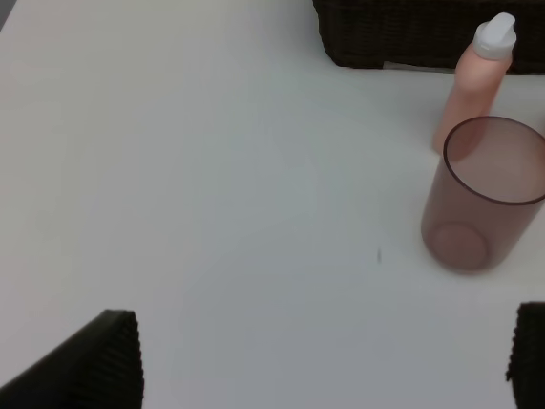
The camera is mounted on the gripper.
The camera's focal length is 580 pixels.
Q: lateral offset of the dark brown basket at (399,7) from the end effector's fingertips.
right by 6.9 centimetres
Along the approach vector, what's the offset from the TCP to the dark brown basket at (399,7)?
37.2 centimetres
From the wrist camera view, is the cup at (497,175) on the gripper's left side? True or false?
false
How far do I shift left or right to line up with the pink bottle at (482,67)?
right by 11.7 centimetres
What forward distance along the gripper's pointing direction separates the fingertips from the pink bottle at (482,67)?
29.9 centimetres
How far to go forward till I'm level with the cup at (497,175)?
24.8 centimetres
